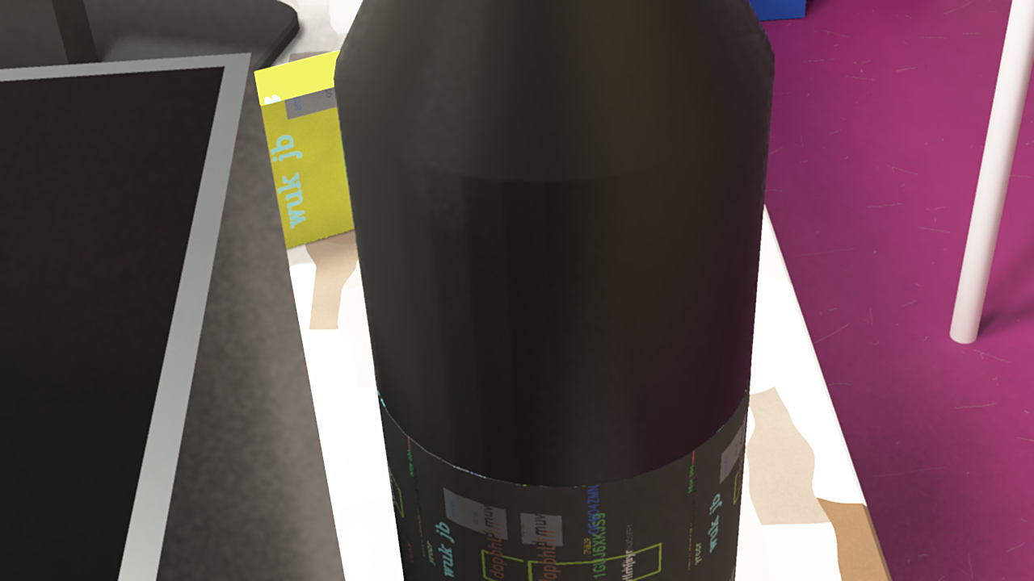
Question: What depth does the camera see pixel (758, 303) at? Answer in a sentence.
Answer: Looking through the camera, pixel (758, 303) is about 59.0 centimeters away.

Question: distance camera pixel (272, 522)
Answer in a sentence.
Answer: Pixel (272, 522) has a depth from the camera of 30.2 centimeters.

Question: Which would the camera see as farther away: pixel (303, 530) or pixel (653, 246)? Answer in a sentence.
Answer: Of pixel (303, 530) and pixel (653, 246), the camera is farther from pixel (303, 530).

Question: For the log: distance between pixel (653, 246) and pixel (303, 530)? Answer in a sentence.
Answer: Between pixel (653, 246) and pixel (303, 530), the distance is 12.9 centimeters.

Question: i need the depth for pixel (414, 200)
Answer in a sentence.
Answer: The depth of pixel (414, 200) is 26.6 centimeters.

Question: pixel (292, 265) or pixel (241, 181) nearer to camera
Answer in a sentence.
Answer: In the comparison between pixel (292, 265) and pixel (241, 181), the closer to the camera is pixel (241, 181).

